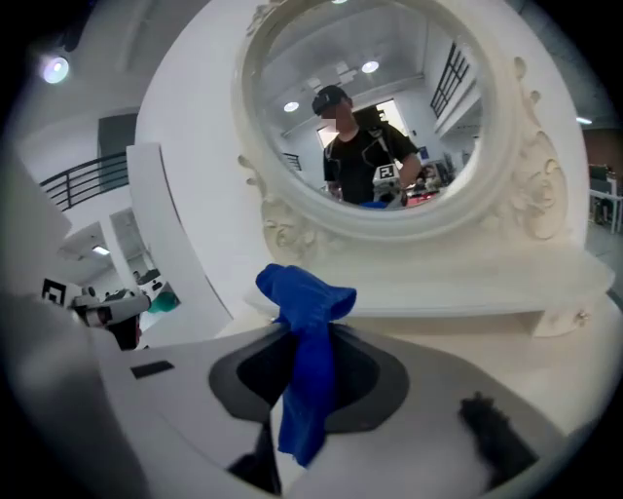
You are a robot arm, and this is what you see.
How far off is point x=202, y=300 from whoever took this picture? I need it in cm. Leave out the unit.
86.0
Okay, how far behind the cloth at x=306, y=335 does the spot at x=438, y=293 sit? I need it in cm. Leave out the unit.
6.2
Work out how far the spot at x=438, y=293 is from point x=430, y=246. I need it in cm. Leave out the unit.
8.6
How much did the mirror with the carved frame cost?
The photo gives no sign of what the mirror cost, so I can't tell.
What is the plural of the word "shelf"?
The plural of "shelf" is "shelves".
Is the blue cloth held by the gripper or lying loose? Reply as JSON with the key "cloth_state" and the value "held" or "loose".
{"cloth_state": "held"}
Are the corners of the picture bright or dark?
The corners are dark, because the round fisheye view doesn't reach them.
